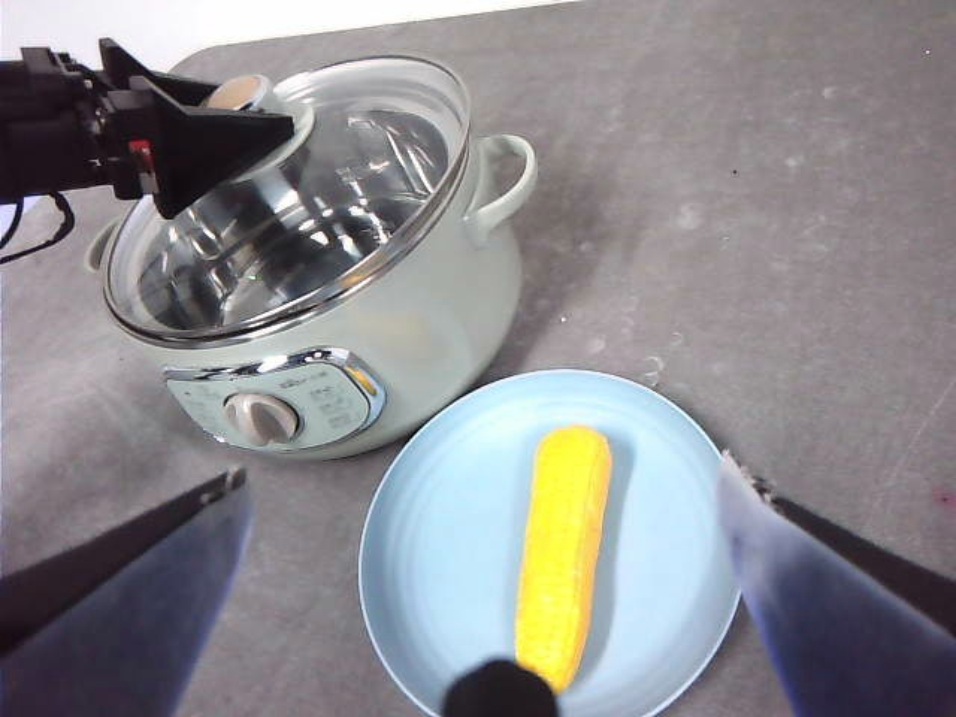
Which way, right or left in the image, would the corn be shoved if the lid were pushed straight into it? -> right
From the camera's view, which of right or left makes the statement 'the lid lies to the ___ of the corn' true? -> left
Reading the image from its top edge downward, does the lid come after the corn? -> no
